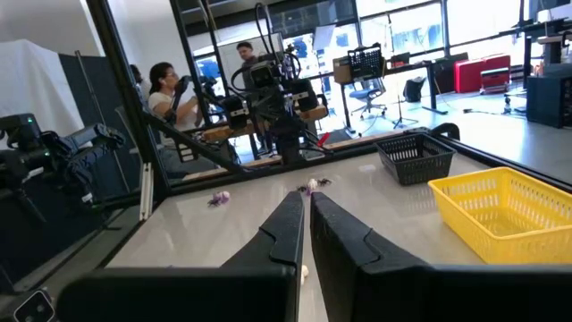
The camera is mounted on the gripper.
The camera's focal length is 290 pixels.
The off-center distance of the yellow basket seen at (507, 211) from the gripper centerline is 284 millimetres right.
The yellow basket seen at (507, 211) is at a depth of 379 millimetres.
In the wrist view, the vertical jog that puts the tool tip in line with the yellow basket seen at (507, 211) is 141 millimetres down.
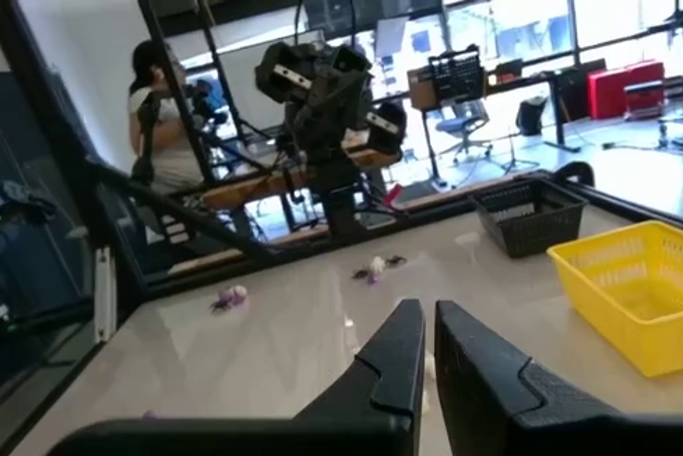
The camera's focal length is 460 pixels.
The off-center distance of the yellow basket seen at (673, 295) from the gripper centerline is 228 millimetres right.
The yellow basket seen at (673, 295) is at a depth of 383 millimetres.
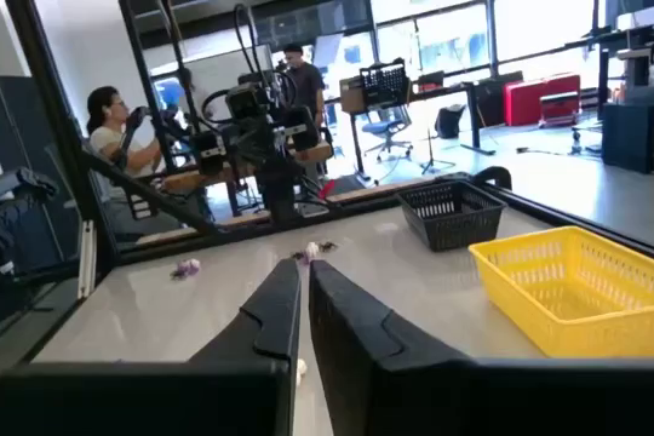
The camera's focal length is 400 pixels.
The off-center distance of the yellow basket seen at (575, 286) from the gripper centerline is 284 millimetres right.
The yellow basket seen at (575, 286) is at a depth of 378 millimetres.
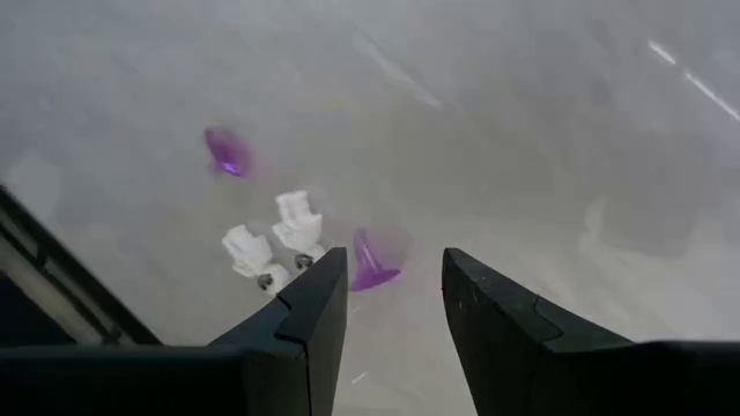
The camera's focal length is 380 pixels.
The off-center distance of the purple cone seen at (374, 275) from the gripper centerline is 8 millimetres left.
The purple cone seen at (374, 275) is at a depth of 156 millimetres.
